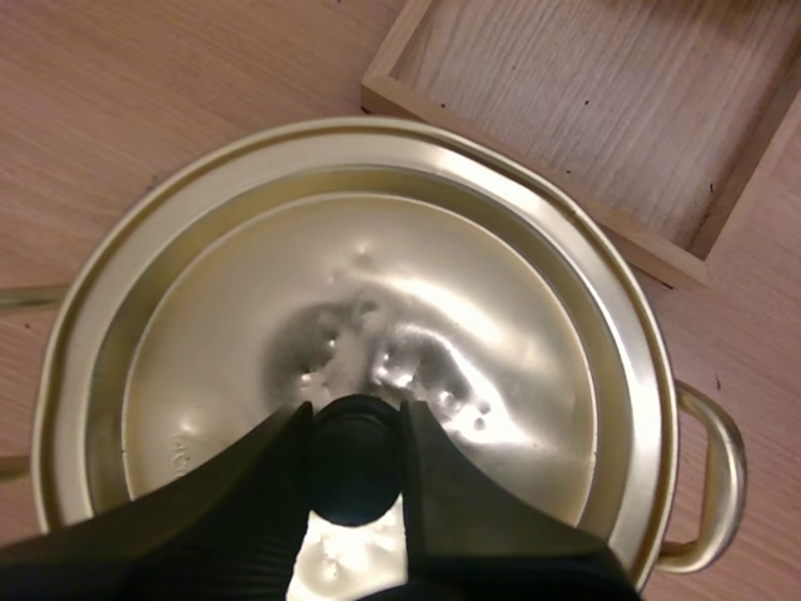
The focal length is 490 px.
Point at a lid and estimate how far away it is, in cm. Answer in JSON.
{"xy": [323, 262], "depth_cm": 13.9}
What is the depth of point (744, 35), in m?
0.208
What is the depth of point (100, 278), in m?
0.126
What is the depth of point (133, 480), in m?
0.136
